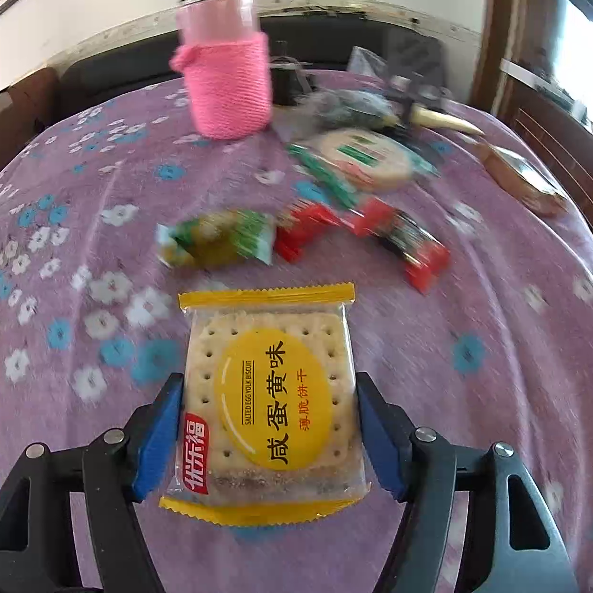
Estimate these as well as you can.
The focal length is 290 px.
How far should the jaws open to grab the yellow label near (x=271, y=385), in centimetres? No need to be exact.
approximately 4 centimetres
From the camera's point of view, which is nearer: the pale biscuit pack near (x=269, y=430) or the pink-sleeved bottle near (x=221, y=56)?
the pale biscuit pack
